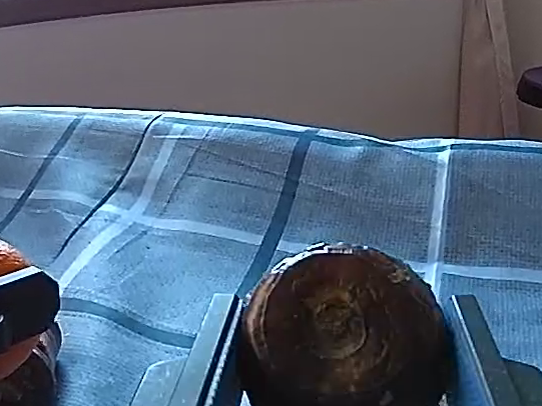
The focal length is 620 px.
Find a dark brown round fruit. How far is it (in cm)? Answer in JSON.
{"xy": [345, 359], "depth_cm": 10.2}
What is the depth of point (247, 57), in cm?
168.8
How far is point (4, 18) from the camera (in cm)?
116.4
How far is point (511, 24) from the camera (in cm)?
256.2
